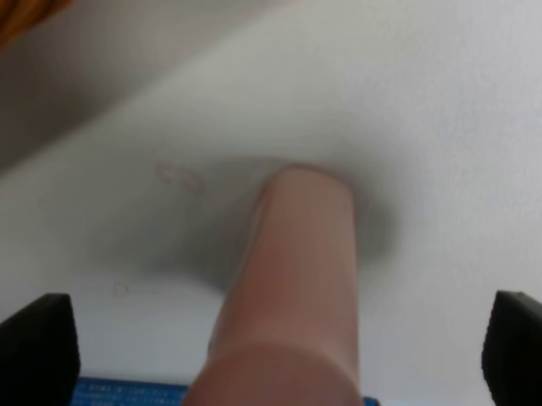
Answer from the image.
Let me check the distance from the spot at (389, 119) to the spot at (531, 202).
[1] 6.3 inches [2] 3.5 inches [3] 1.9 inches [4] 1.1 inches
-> [3] 1.9 inches
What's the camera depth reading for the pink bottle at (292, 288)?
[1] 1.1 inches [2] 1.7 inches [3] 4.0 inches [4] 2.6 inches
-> [3] 4.0 inches
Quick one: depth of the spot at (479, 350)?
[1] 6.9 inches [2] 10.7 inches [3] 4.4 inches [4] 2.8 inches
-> [1] 6.9 inches
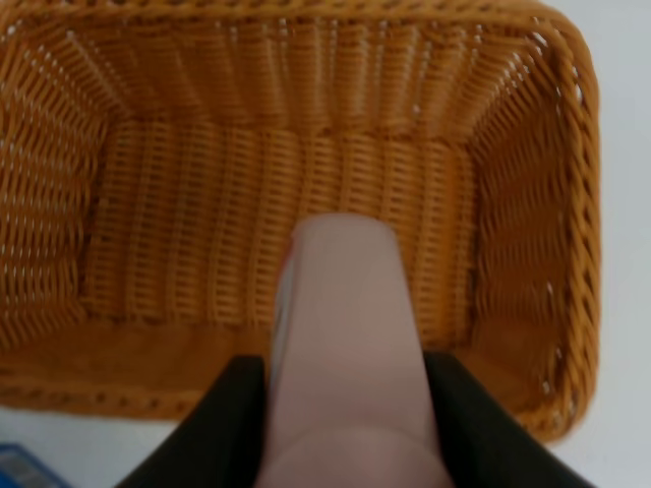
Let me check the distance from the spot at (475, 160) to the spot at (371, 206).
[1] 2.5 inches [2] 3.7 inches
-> [1] 2.5 inches
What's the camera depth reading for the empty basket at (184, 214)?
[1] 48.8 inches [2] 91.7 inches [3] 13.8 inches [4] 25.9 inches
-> [3] 13.8 inches
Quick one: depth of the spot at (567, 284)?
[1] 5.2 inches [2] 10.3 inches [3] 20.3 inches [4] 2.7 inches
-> [2] 10.3 inches
